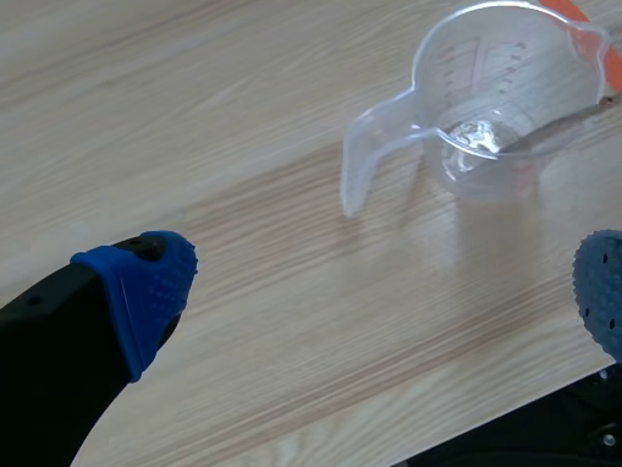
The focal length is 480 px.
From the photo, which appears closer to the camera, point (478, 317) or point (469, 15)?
point (469, 15)

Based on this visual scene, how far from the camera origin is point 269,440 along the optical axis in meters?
0.275

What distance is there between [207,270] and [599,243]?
26.0 cm

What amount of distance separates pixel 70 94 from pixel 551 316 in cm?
39.8

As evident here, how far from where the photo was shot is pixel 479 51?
0.270 meters

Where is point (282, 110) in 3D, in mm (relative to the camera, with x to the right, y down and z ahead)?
(-20, -91, 358)

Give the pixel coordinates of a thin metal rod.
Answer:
(551,130)

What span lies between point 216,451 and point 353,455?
0.079m

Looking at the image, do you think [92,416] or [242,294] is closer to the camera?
[92,416]

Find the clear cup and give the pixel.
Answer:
(502, 93)

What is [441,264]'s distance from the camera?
0.952ft

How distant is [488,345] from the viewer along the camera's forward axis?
26.8 cm

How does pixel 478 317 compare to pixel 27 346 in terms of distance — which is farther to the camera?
pixel 478 317

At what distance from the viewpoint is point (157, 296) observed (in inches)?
3.85

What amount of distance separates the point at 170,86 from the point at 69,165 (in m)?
0.098

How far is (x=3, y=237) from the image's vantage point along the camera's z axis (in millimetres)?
365

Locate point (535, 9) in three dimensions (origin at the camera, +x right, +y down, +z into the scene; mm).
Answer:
(116, -116, 237)

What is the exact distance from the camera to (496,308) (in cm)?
27.4

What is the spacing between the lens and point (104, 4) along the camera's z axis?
43.9 centimetres
